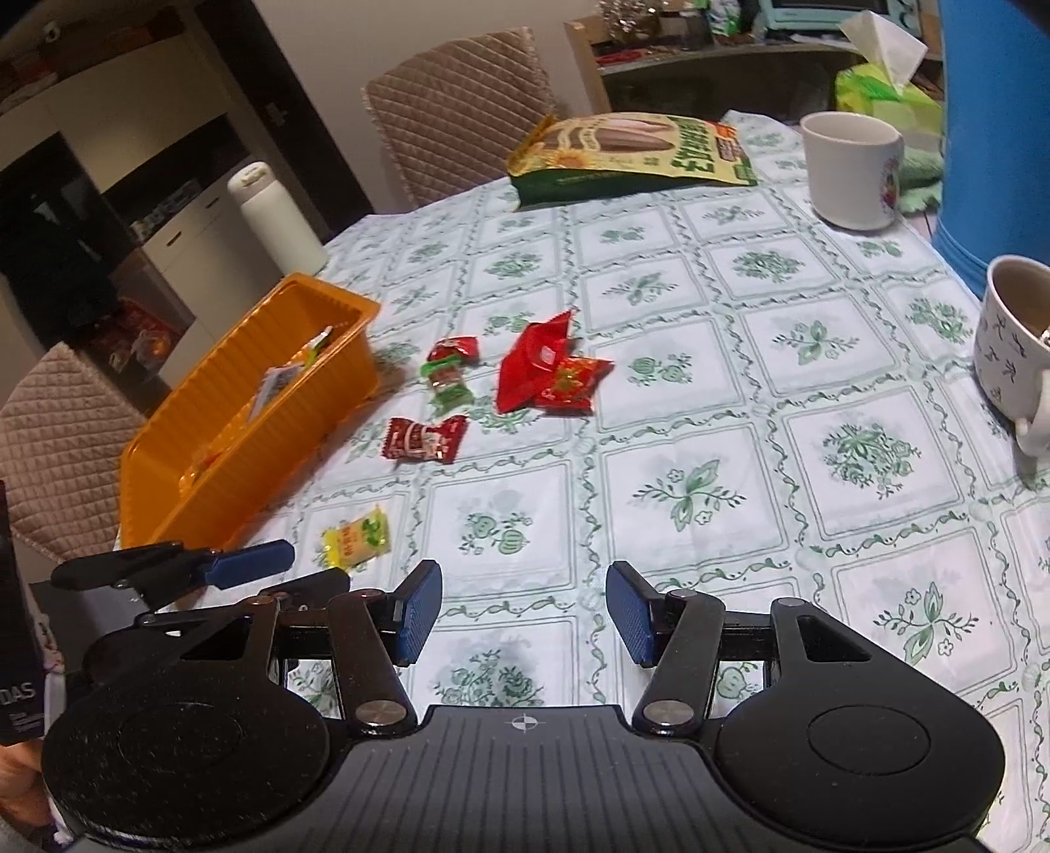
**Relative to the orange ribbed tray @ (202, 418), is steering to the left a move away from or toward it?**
Toward.

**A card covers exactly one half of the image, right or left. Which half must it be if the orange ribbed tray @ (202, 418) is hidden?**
Left.

